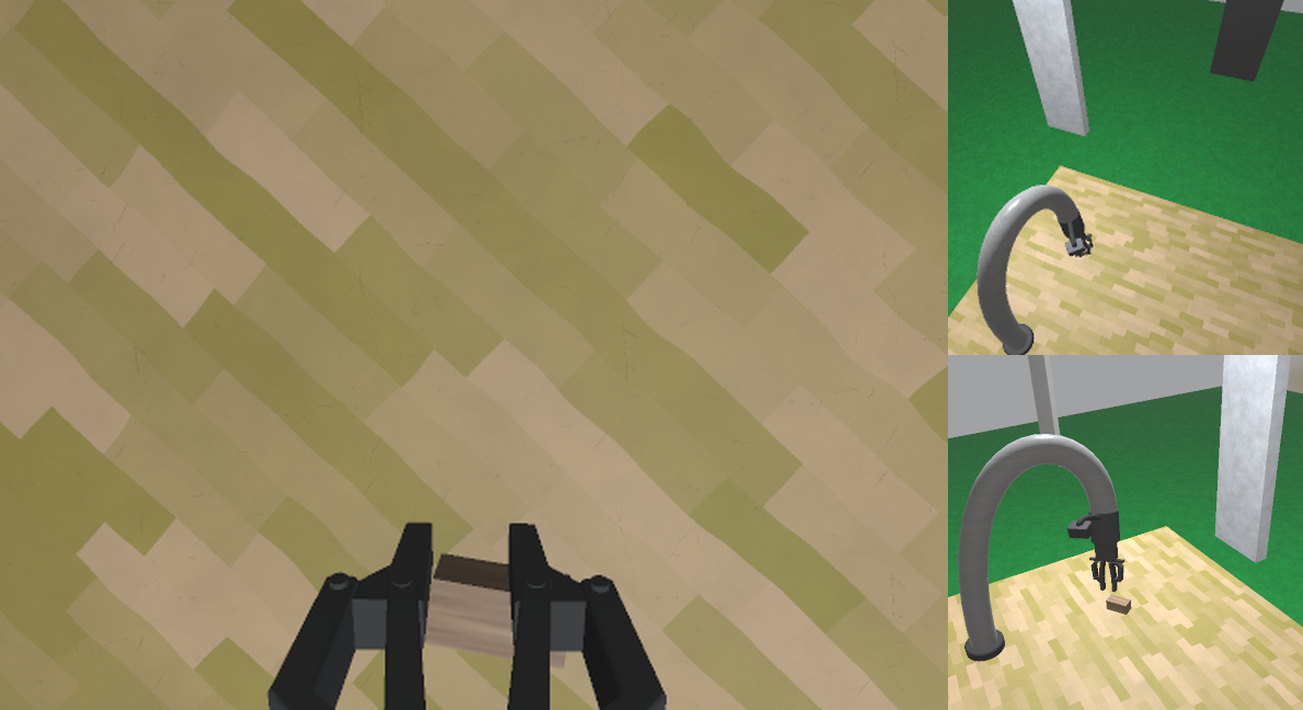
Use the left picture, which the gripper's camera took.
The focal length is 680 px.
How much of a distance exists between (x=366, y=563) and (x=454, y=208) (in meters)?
0.162

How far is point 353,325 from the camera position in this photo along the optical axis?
0.297 meters

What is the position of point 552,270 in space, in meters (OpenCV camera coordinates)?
(0.033, -0.036, 0.288)

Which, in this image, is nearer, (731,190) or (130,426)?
(731,190)

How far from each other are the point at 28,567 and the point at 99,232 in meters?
0.161

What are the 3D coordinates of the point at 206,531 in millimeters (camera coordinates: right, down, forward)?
(-122, 81, 310)

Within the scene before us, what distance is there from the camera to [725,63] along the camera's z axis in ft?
0.905

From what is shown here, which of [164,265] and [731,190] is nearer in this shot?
[731,190]

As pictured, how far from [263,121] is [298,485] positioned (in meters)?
0.161

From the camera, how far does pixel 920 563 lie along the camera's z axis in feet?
0.933

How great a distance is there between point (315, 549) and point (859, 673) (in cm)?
24.2

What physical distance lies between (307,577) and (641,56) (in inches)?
10.53

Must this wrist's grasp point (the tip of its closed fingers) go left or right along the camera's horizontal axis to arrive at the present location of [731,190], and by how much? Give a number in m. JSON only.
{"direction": "right", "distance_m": 0.107}

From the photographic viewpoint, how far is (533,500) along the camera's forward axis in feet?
0.972

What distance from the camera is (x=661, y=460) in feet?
0.952

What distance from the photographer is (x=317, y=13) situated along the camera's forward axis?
28.8cm

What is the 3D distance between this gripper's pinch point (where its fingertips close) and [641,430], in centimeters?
12.5

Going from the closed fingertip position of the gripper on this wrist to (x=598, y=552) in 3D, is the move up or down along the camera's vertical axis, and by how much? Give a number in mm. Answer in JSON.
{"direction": "down", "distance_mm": 32}

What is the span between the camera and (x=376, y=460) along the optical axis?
0.301 m

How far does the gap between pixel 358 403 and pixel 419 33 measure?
0.160 m

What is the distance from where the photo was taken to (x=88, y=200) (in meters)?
0.303

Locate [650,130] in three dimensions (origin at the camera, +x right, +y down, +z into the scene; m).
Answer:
(0.073, -0.093, 0.280)

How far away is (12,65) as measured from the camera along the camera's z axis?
0.989 feet

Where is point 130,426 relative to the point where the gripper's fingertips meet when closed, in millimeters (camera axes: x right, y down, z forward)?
(-156, -21, 119)
